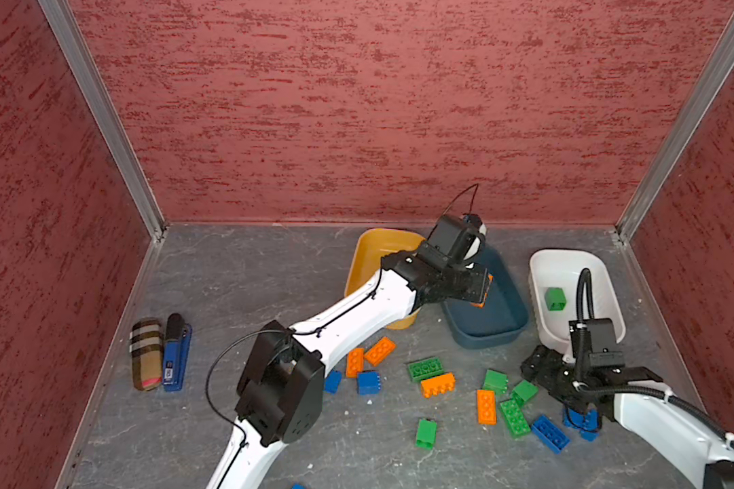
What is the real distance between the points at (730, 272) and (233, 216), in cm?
109.0
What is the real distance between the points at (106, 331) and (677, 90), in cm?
128.6
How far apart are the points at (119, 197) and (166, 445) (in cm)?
57.0
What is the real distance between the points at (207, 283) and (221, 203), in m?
0.224
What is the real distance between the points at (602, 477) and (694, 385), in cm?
33.8
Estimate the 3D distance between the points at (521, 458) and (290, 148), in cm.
78.5
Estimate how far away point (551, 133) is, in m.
1.063
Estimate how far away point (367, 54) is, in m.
0.921
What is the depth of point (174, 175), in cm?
116.0
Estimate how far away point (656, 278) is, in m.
1.170
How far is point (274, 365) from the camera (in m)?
0.614
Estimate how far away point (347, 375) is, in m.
0.969
